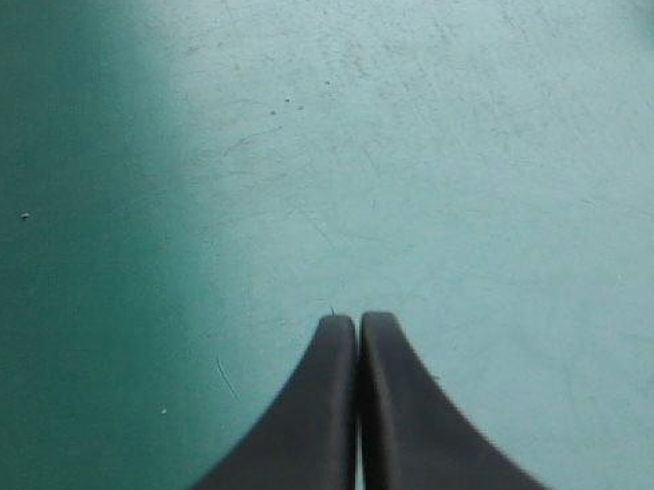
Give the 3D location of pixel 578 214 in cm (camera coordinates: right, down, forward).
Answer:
(12.9, -1.6, 33.7)

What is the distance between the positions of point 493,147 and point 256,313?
0.164 meters

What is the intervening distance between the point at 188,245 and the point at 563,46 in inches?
10.82

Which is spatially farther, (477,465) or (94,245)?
(94,245)

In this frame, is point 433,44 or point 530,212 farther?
point 433,44

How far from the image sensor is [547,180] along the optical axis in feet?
1.155

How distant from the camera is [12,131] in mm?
371

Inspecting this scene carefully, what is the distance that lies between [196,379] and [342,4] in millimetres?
283

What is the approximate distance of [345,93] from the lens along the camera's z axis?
1.293 feet

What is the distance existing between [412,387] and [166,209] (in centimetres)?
26.7

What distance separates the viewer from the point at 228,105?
386mm

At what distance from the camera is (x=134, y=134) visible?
371 millimetres

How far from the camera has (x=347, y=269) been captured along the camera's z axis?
1.042 feet

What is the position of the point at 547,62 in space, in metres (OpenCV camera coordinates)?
(0.141, -0.117, 0.411)

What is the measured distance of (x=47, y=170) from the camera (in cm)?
35.5

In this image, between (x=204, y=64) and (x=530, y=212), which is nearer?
(x=530, y=212)

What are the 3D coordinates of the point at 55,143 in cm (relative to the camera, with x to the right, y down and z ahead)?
(-14.7, -5.6, 36.6)

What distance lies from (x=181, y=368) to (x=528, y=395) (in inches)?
5.73

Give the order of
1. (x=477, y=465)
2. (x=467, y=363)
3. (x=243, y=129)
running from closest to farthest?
(x=477, y=465)
(x=467, y=363)
(x=243, y=129)

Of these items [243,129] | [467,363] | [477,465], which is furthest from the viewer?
[243,129]

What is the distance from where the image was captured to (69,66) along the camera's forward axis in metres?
0.404

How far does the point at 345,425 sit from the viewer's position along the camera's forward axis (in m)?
0.087

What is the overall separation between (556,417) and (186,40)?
30.9cm
